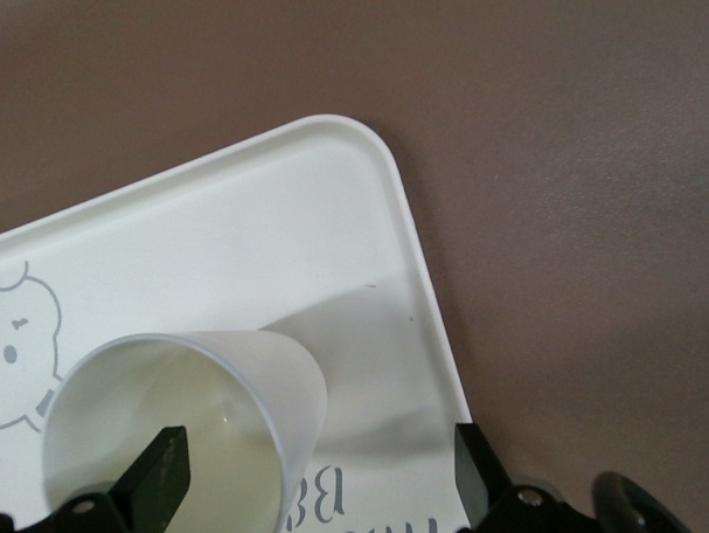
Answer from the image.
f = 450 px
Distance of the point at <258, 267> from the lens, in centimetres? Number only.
20.5
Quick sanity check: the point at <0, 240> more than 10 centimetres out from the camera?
yep
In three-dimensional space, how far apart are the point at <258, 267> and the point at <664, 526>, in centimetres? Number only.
16.4
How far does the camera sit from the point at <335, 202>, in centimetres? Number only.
19.8
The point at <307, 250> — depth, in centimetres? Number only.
20.0
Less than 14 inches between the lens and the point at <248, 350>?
yep
